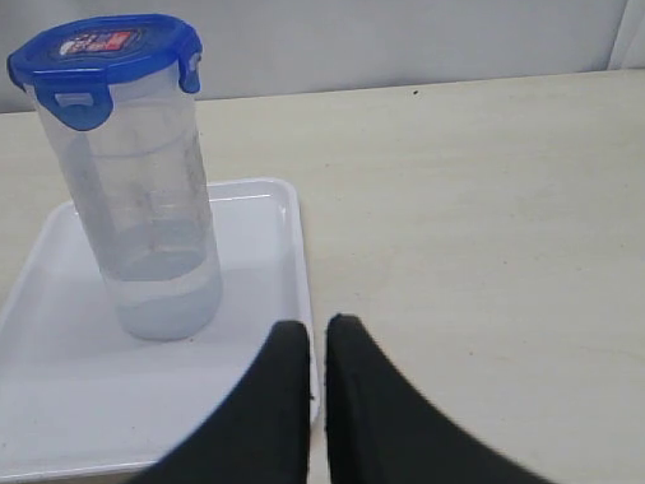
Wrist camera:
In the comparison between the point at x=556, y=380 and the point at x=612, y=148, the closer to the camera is the point at x=556, y=380.
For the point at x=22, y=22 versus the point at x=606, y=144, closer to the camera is the point at x=606, y=144.
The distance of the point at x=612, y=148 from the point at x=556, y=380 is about 27.7 cm.
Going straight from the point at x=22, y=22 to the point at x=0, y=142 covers 12.7 cm.
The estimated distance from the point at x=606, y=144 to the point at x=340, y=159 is 22.6 cm.
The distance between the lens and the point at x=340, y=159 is 55.8 cm.
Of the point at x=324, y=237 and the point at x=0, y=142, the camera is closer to the point at x=324, y=237.
